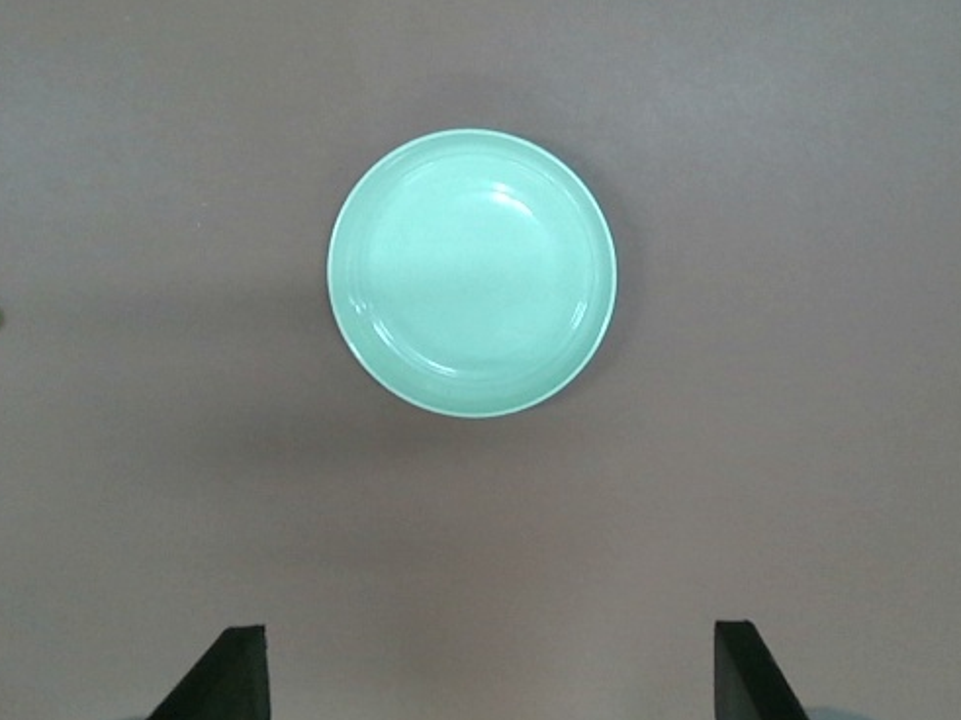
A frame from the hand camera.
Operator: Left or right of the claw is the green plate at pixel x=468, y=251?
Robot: Left.
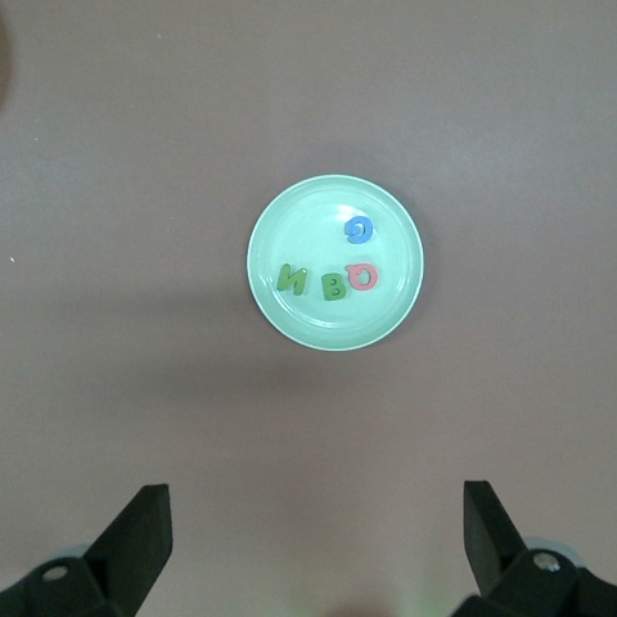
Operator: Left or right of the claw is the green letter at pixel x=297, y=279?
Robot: Left.
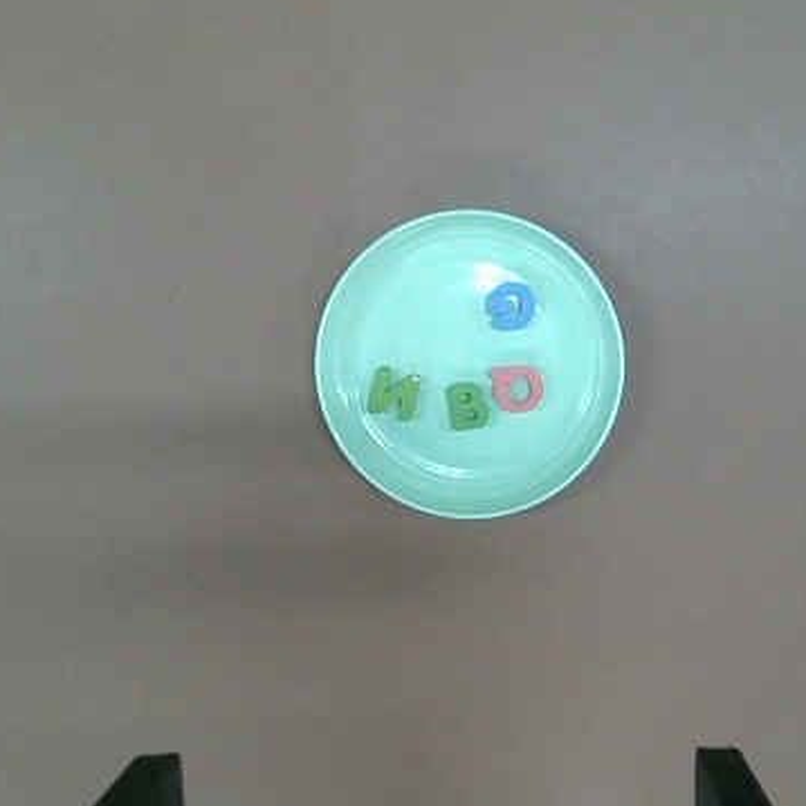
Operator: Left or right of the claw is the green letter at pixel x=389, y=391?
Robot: Left.
